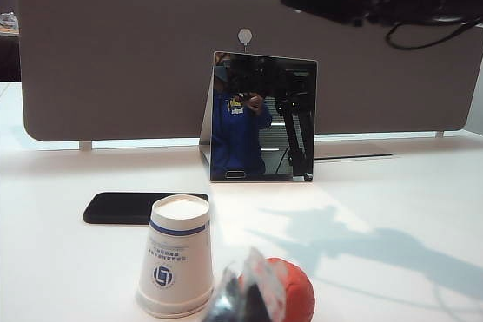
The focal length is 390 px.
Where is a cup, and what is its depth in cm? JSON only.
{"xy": [176, 280], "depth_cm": 37.1}
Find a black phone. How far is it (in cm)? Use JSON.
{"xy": [126, 208], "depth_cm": 54.9}
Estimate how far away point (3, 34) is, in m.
3.196
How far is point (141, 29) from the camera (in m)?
0.757
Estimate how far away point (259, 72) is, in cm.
71.4
